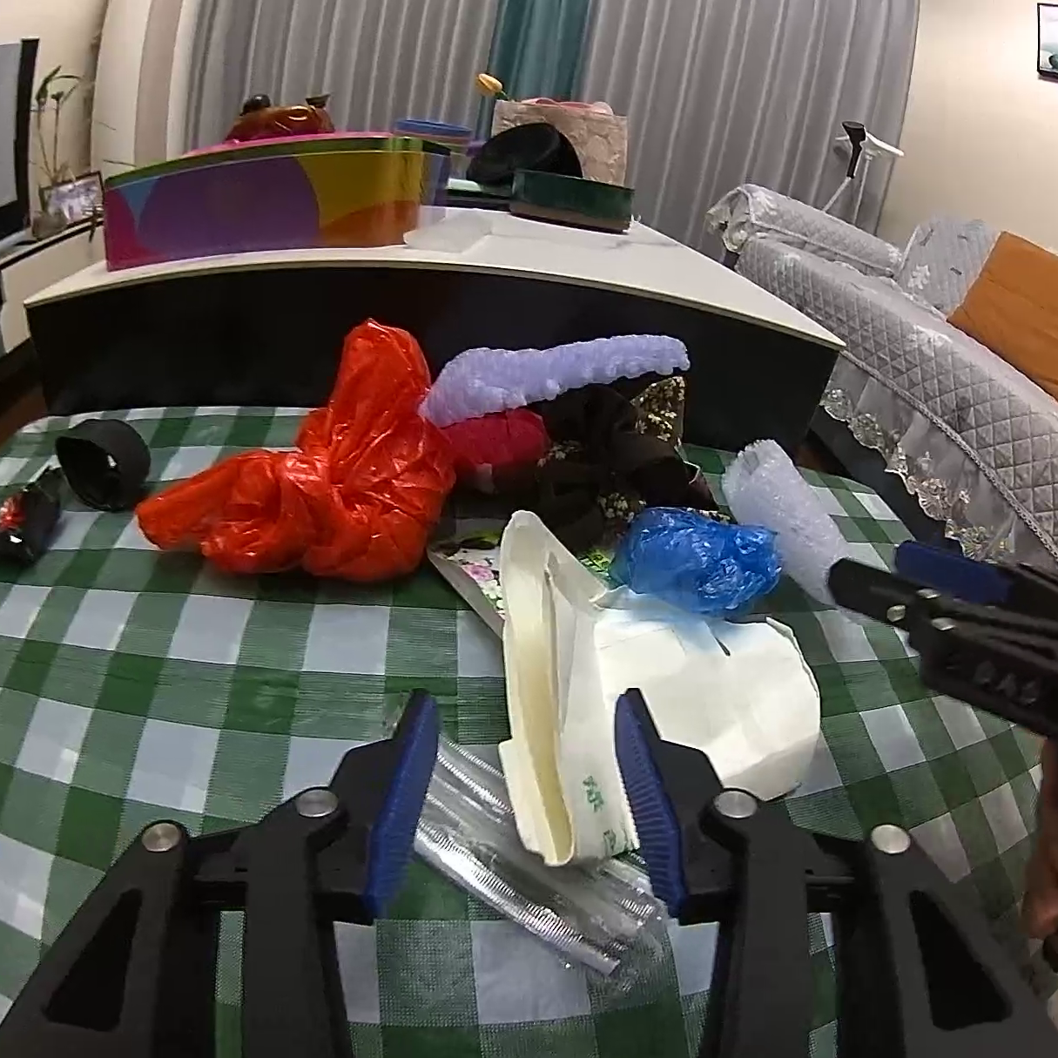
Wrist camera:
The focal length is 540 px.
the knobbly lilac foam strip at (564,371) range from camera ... 0.175 meters.
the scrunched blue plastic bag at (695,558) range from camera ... 0.170 meters.
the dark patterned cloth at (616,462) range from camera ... 0.221 meters.
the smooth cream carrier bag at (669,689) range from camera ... 0.171 meters.
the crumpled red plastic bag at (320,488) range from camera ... 0.180 meters.
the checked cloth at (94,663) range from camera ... 0.158 meters.
